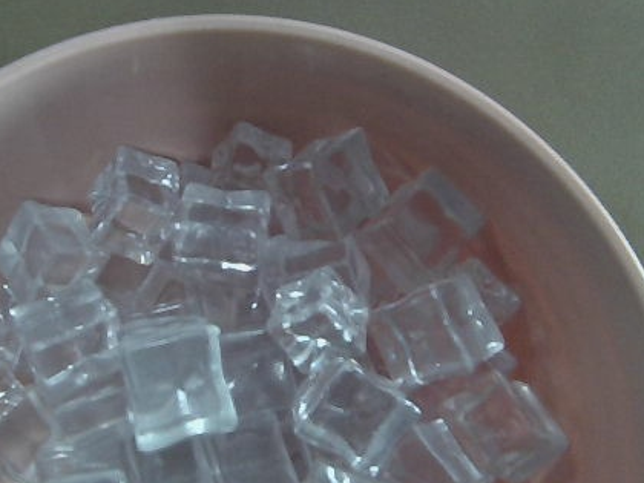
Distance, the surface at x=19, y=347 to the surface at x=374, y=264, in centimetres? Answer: 10.2cm
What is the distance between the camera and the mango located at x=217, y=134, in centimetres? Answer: I can't find the mango in this picture.
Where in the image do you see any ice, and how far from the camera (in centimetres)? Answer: x=229, y=402, 18.3cm
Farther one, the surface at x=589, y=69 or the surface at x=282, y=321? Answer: I'd go with the surface at x=589, y=69.
